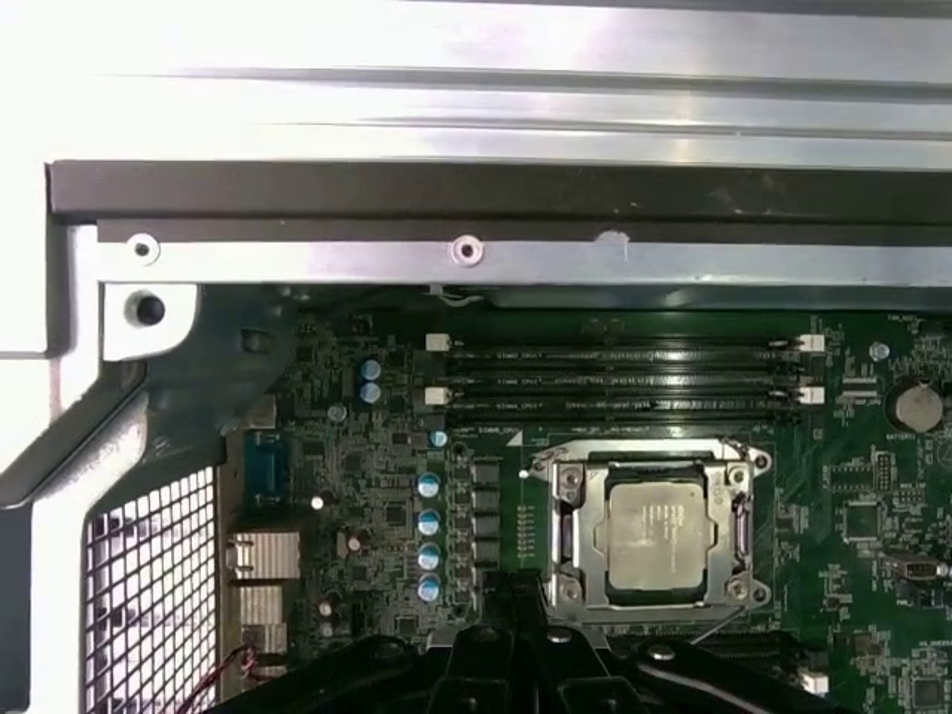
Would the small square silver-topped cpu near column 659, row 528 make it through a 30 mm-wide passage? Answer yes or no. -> no
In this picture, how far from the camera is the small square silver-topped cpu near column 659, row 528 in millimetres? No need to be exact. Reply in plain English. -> The range from the camera to the small square silver-topped cpu near column 659, row 528 is 236 mm.
